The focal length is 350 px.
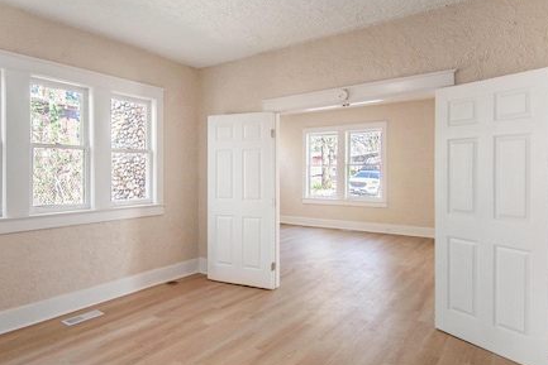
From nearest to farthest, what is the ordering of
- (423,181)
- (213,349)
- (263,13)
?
(213,349), (263,13), (423,181)

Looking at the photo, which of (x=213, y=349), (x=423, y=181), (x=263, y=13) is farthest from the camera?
(x=423, y=181)

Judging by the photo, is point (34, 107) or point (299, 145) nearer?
point (34, 107)

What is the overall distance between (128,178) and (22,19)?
191 cm

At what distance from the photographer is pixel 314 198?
9.07 metres

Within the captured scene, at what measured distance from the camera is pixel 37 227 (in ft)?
9.78

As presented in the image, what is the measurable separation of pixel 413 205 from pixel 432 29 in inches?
202

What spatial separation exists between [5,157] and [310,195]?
23.7 ft

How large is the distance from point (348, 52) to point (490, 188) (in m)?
1.86

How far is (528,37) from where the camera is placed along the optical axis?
3057 millimetres

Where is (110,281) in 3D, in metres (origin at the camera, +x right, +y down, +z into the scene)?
(-1.80, 1.08, 3.64)

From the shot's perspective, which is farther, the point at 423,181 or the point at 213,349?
the point at 423,181

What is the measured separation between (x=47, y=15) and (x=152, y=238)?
8.63ft

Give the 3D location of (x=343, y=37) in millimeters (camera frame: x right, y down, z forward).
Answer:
(704, -1547, 3837)

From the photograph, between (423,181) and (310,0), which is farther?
(423,181)

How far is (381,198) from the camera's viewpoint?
27.1 feet

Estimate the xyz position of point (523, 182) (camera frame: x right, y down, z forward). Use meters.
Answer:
(1.76, -0.01, 2.84)

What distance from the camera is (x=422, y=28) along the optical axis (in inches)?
135

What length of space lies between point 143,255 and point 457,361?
3.17 m

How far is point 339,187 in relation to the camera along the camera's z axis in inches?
344

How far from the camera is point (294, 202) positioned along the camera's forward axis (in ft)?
30.7

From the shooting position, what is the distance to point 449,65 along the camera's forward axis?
3330 mm

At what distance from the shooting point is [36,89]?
3037 mm
